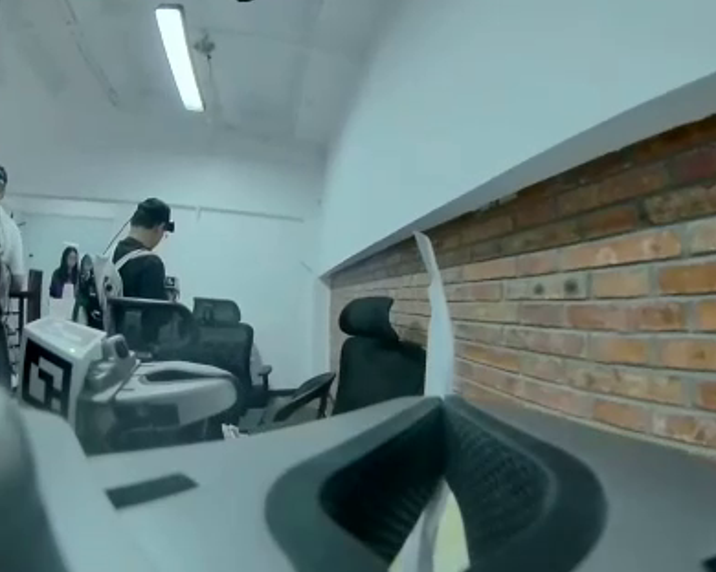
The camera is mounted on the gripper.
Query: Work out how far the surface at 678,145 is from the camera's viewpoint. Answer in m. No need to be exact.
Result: 0.21 metres
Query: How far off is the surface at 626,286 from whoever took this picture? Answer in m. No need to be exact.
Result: 0.32 metres
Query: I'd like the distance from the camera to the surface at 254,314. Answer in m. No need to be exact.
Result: 3.38 metres
